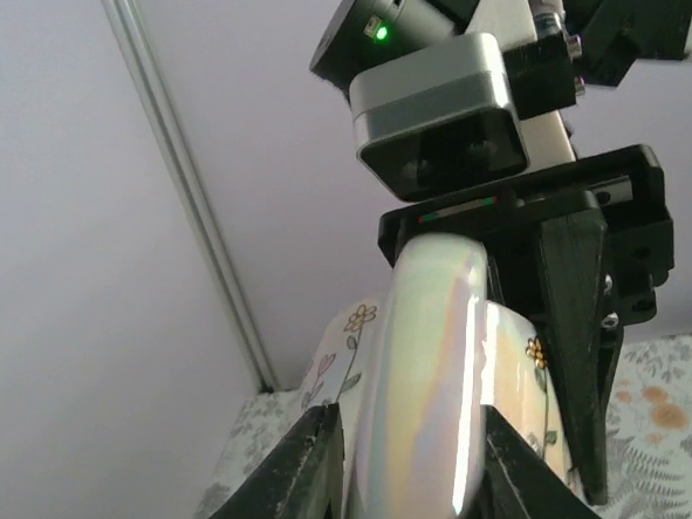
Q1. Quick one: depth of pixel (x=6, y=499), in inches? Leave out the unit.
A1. 16.6

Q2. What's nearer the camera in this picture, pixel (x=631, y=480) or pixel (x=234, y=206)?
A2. pixel (x=631, y=480)

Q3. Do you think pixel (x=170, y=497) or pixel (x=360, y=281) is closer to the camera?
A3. pixel (x=170, y=497)

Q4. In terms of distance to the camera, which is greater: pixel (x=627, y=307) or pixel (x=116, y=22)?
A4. pixel (x=116, y=22)

